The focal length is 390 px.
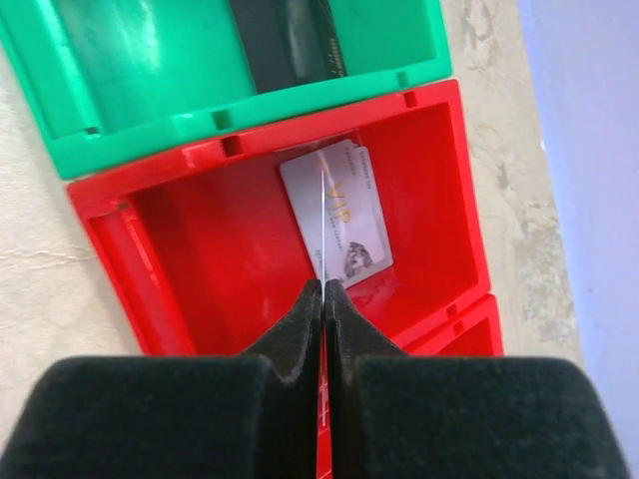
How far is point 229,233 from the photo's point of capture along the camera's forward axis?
219 mm

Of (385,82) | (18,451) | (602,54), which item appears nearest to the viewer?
(18,451)

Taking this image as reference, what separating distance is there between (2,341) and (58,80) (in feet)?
0.390

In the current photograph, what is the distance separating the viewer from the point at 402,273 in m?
0.270

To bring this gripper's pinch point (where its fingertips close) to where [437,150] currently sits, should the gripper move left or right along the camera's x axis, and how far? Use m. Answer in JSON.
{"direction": "right", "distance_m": 0.061}

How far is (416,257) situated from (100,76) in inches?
7.97

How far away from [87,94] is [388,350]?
14.5cm

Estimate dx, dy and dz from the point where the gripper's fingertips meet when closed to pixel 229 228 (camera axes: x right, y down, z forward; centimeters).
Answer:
(-5.3, -2.5, 6.9)

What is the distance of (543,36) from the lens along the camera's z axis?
1.113ft

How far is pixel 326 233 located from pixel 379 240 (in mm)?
43

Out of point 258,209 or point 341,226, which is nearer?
point 258,209

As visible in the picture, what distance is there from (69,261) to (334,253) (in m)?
0.144

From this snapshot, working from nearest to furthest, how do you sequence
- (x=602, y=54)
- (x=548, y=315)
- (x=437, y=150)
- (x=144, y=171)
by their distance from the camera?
(x=144, y=171)
(x=437, y=150)
(x=602, y=54)
(x=548, y=315)

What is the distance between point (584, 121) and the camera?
0.346m

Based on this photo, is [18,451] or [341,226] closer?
[18,451]

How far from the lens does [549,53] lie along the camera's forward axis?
34.2cm

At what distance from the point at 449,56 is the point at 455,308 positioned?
12.9 centimetres

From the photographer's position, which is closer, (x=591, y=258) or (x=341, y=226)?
(x=341, y=226)

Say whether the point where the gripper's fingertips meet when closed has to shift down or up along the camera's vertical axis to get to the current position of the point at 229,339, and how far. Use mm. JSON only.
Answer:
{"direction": "down", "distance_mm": 38}

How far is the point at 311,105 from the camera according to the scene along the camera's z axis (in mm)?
156

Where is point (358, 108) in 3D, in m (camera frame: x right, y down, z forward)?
(0.014, -0.058, 0.166)

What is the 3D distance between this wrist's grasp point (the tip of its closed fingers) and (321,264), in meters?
0.096

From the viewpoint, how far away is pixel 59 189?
0.589 ft

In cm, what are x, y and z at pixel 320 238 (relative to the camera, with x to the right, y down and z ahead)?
(-0.3, -0.4, 24.5)

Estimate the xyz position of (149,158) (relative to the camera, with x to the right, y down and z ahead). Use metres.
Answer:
(-0.062, -0.031, 0.138)

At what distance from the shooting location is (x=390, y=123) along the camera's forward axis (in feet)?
0.754

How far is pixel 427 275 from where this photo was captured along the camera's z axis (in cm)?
24.9
